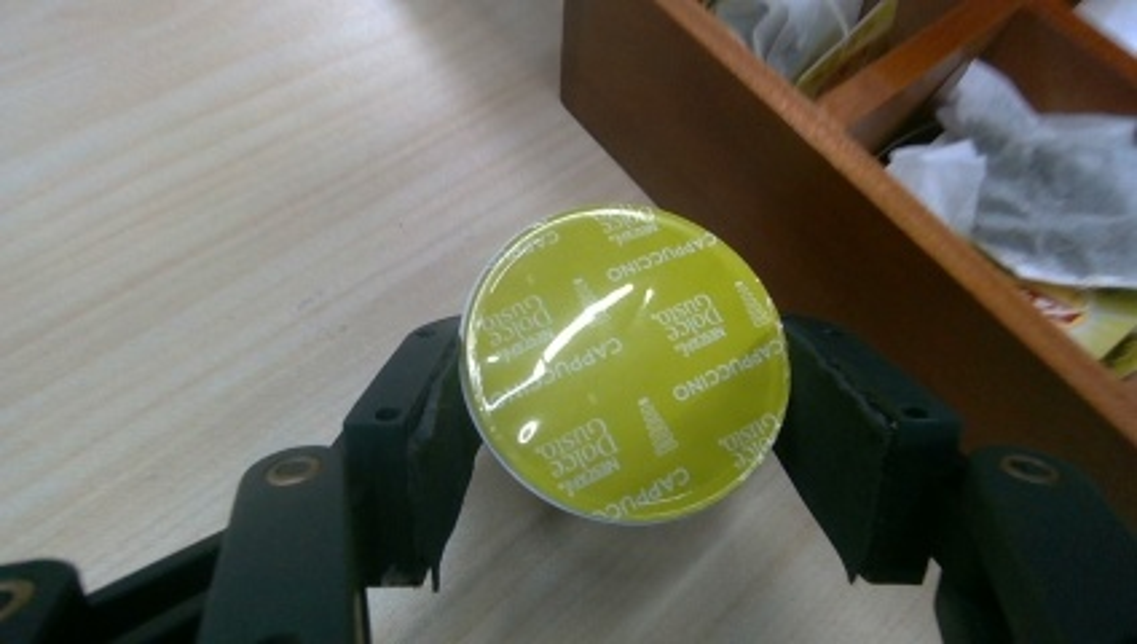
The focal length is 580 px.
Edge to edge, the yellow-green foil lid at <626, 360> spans 4.9 centimetres.
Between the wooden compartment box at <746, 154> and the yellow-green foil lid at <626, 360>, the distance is 5.4 centimetres.
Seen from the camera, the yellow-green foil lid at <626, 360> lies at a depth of 8.7 centimetres.
